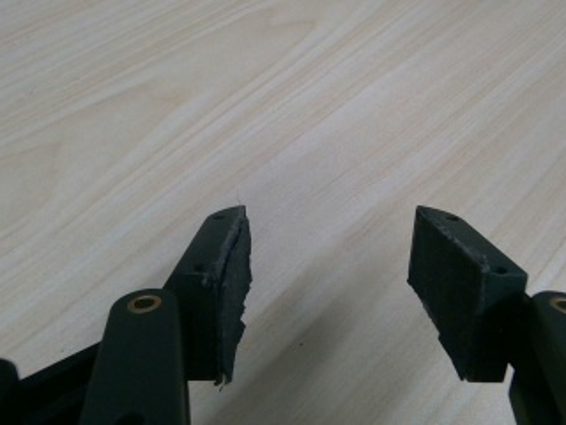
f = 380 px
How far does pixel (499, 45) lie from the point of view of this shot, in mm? About 191 mm
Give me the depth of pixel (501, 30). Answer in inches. About 7.7 in
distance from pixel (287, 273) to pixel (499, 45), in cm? About 16.2 cm
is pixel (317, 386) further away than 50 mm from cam Yes
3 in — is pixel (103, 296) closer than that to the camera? No
